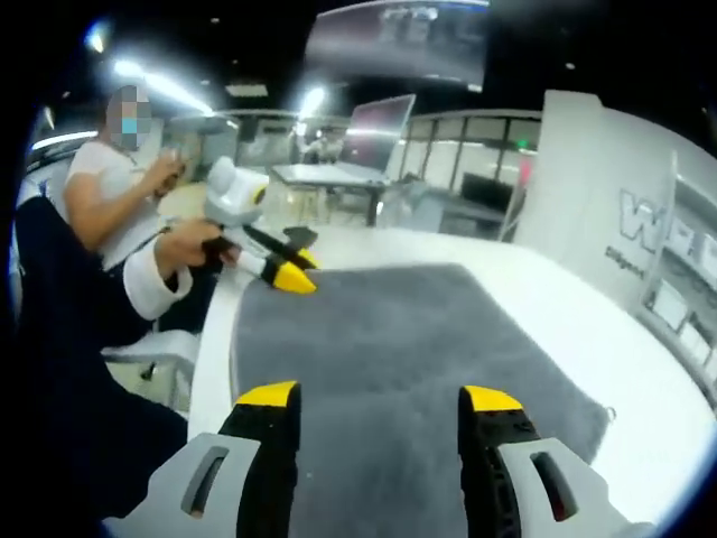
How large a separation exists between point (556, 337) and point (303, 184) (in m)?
0.571

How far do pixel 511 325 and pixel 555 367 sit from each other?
9.7 centimetres

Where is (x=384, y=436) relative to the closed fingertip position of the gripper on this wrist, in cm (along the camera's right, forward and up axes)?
(-0.3, 1.5, -5.8)

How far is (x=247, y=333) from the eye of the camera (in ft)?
0.667

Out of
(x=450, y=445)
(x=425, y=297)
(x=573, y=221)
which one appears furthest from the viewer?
(x=573, y=221)

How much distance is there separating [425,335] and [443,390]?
77 mm

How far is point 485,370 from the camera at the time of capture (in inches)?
8.59

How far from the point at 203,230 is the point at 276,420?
272 mm

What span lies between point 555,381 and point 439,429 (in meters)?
0.180

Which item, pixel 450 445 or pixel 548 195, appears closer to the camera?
pixel 450 445

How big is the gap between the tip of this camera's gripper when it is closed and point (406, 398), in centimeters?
6.9

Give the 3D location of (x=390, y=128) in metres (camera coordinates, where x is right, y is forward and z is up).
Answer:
(0.045, 0.518, 0.386)

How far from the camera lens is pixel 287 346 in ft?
0.665

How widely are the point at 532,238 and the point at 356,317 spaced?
2.724m

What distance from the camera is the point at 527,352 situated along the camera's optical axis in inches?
9.95

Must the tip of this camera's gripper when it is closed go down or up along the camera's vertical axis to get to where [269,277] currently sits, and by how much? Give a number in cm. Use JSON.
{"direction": "up", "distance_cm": 5.7}

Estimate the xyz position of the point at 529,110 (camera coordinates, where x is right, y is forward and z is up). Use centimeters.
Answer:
(231.2, 224.3, 249.0)

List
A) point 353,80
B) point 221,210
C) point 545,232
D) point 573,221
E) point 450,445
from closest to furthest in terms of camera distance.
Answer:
point 450,445 → point 221,210 → point 353,80 → point 573,221 → point 545,232

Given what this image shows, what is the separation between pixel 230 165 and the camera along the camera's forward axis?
218mm

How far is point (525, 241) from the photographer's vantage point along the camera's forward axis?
2289mm

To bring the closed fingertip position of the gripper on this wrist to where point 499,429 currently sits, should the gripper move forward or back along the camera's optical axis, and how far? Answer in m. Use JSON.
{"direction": "back", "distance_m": 0.065}

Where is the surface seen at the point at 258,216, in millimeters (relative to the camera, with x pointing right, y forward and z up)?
(-156, 287, 84)

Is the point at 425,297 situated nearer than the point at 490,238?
Yes

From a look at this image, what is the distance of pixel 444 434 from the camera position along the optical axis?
0.149 metres

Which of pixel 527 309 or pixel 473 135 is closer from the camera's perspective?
pixel 527 309

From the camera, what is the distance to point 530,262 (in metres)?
0.695

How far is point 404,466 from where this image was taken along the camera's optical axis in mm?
122
